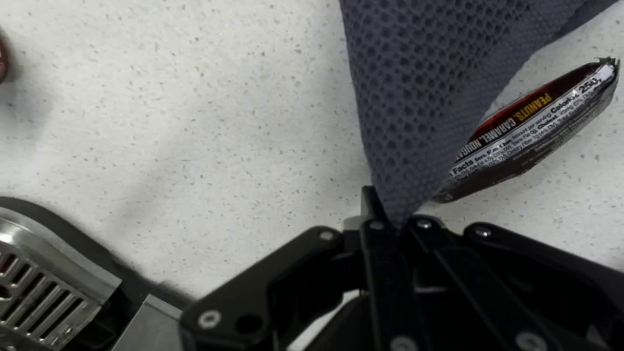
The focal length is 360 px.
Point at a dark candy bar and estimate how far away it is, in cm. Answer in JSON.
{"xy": [531, 131], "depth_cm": 20.0}
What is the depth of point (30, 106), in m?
0.239
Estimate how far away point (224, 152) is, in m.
0.248
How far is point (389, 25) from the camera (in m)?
0.146
